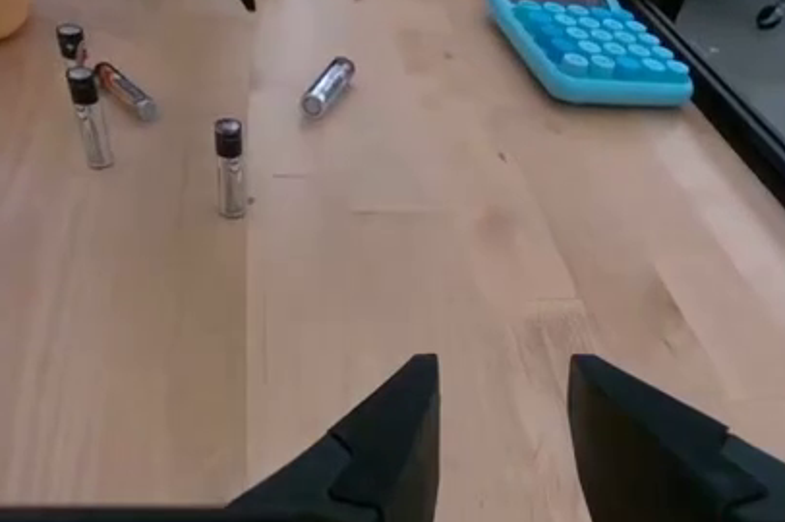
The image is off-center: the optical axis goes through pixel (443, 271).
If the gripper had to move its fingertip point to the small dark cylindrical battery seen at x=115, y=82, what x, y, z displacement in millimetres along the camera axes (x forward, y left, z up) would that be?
[194, 171, 111]

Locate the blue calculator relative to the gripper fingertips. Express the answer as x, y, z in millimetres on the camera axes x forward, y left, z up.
[289, -82, 157]

